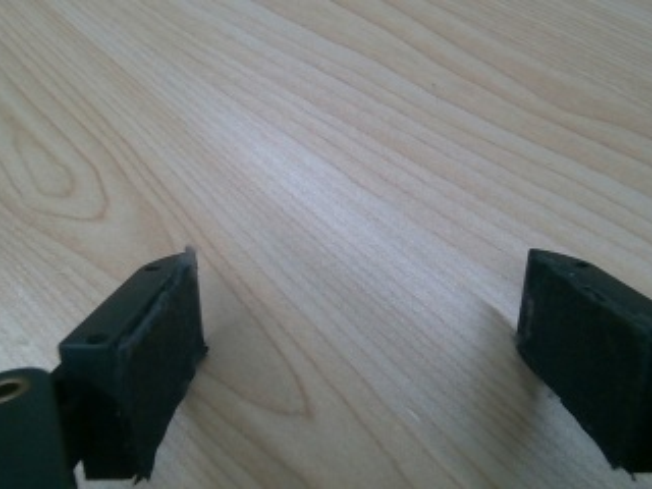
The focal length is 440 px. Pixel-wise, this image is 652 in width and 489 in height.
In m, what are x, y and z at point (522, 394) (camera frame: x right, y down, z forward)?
(0.047, 0.036, 0.106)

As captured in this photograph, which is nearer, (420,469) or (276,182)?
(420,469)

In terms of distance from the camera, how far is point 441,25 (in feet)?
0.553

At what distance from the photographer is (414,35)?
16.6 centimetres

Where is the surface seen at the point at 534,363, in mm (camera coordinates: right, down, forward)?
(46, 26, 97)

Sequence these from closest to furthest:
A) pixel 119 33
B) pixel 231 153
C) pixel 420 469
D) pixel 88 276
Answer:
pixel 420 469
pixel 88 276
pixel 231 153
pixel 119 33

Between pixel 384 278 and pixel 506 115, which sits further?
pixel 506 115

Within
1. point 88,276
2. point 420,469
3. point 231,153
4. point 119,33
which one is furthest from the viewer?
point 119,33

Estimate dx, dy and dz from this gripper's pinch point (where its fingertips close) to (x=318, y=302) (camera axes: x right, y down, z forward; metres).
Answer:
(-0.010, 0.009, 0.004)

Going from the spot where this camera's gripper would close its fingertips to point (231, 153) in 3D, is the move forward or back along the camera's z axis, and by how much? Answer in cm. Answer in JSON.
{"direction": "forward", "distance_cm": 2.6}

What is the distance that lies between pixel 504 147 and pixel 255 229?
0.082 metres

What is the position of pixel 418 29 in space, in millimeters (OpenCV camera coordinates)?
(35, -82, 168)

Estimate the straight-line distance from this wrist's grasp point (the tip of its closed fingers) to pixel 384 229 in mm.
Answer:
20

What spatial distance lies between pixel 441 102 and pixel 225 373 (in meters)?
0.110

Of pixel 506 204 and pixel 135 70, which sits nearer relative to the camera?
pixel 506 204

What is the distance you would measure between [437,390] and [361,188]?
2.38 inches

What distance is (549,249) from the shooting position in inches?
4.88

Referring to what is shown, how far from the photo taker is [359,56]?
0.160 meters

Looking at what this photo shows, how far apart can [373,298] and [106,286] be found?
71 mm

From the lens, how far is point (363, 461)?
0.323 ft

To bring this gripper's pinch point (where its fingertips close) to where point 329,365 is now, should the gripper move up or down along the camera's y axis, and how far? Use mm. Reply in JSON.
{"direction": "down", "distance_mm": 23}

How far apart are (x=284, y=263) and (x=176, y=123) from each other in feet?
0.207

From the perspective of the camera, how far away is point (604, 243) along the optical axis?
0.125 meters

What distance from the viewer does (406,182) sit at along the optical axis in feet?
0.438

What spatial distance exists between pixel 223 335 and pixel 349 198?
0.053 meters

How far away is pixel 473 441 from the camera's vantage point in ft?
0.330

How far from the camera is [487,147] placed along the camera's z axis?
140mm
